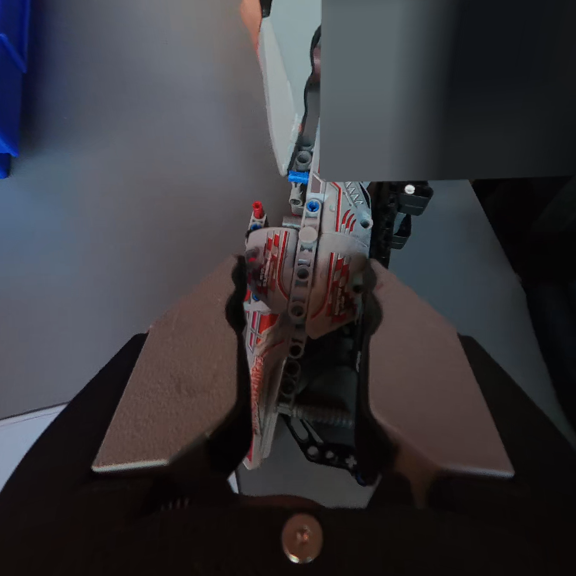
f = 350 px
(1) Give me the depth of the point at (141, 21). Give it in inches.
Solution: The camera is 11.1 inches from the point at (141, 21).
(2) From the camera's point of view, is the point at (448, 441) more than 4 inches away? Write 1 for yes and 0 for no.
Solution: 0
(3) How much distance separates the camera from the point at (561, 298), in inches?
Solution: That's 8.5 inches.
